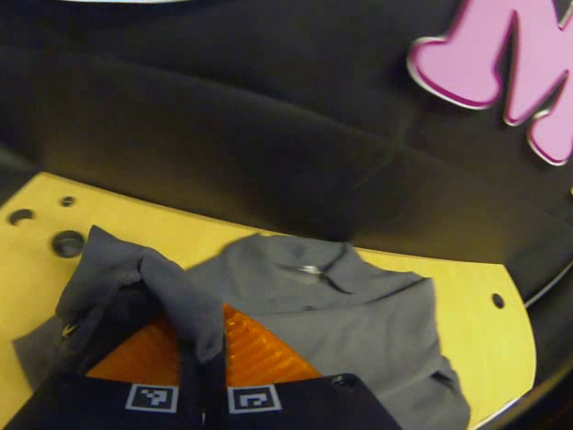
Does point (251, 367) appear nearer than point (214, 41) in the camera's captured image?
Yes

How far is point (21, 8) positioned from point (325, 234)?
0.512 metres

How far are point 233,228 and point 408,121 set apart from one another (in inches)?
12.45

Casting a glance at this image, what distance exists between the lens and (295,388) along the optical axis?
8.0cm

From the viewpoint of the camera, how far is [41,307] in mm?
239

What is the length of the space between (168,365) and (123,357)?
0.060 ft

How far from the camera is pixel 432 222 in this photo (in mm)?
427

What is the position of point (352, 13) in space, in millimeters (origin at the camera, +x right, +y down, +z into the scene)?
(65, -170, 178)

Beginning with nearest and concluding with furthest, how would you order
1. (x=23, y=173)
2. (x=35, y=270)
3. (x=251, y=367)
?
(x=251, y=367) → (x=35, y=270) → (x=23, y=173)

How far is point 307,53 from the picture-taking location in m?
0.207

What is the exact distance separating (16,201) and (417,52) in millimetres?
585

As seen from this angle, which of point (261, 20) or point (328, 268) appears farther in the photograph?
point (328, 268)

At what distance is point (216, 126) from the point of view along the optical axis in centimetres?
27.4

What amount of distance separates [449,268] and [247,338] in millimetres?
612

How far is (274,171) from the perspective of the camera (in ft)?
1.090

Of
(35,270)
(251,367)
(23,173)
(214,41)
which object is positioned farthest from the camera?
(23,173)

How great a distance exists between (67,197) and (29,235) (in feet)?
0.373

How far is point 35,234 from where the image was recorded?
307mm

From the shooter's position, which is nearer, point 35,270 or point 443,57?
point 443,57

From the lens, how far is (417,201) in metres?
0.380

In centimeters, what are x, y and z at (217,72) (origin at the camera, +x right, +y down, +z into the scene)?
(-5.3, -13.7, 21.8)

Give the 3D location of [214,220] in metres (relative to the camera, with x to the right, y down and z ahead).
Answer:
(-0.115, 0.012, 0.467)

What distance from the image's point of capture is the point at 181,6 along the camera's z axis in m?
0.160
